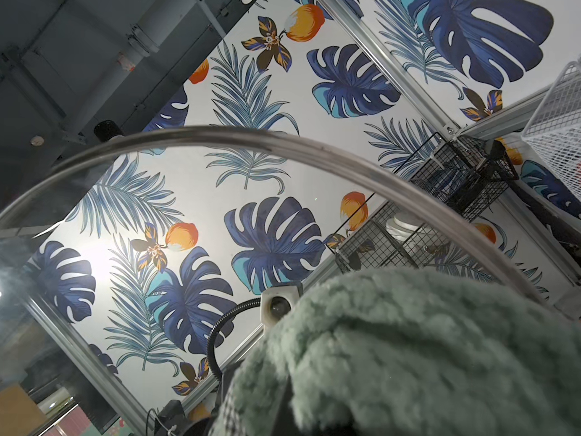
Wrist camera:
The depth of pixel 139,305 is 774 mm.
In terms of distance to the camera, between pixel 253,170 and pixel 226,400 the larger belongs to pixel 253,170.
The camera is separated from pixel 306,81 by 684 mm.
